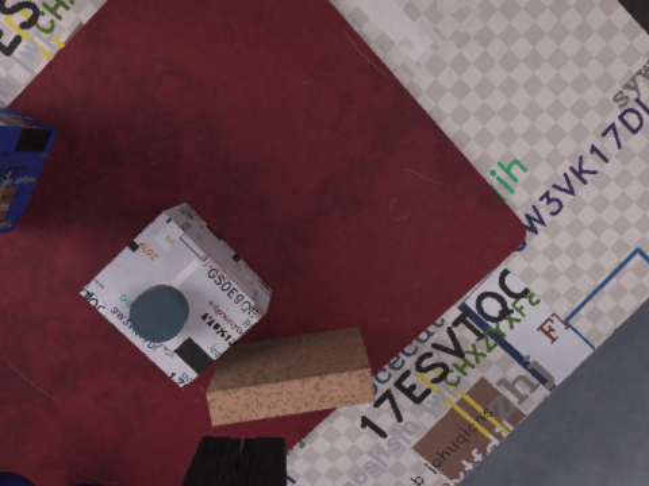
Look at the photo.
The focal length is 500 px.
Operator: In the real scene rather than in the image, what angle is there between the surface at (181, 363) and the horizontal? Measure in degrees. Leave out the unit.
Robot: 0
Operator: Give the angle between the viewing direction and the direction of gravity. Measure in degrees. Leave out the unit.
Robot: 10
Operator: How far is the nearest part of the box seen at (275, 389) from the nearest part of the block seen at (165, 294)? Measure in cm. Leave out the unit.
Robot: 0.5
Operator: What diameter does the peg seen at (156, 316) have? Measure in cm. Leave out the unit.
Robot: 2.3
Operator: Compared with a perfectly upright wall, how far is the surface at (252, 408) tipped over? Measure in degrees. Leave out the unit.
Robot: 90
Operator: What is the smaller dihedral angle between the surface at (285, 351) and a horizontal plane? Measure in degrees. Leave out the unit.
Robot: 90
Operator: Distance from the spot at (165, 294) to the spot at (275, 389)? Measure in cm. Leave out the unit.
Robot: 6.0
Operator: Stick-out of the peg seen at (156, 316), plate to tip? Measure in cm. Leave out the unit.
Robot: 0.9
